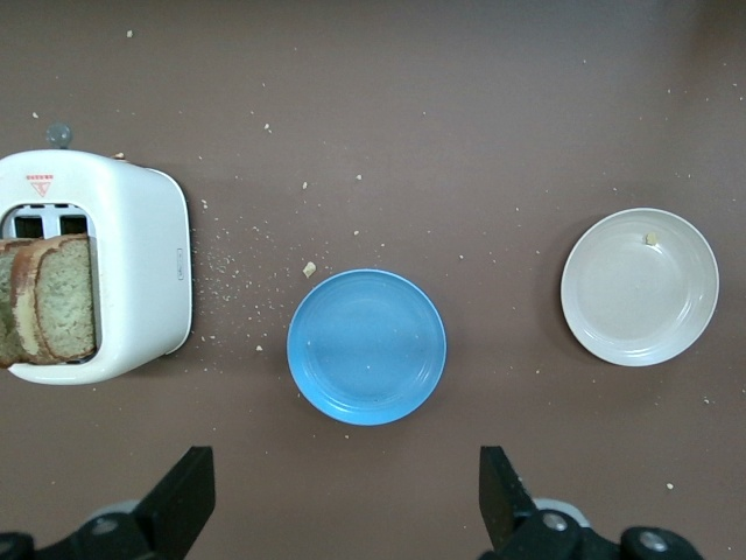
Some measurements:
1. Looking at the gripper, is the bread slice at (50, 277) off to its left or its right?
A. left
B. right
A
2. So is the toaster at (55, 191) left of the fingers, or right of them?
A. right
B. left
B
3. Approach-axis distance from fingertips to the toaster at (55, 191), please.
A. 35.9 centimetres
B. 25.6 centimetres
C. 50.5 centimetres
B
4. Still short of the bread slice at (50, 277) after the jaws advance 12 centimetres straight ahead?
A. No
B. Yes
B
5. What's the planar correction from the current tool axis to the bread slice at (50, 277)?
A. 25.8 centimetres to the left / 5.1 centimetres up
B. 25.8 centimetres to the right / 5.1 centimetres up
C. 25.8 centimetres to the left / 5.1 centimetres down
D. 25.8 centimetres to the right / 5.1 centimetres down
A
